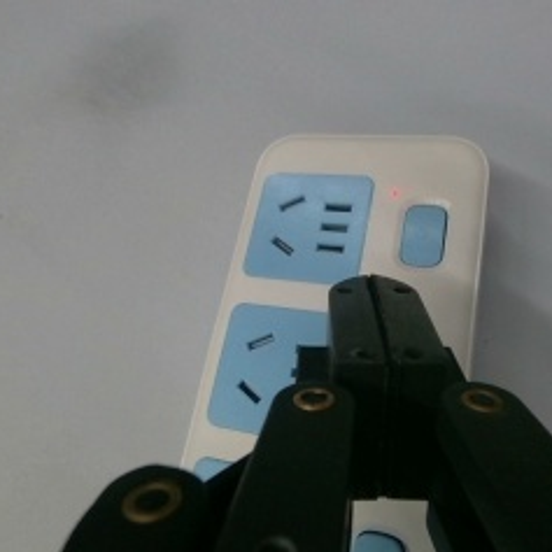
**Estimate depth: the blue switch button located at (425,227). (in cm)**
Estimated at 13.7 cm.

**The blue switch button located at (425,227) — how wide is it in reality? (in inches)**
About 0.4 in, judging by the image.

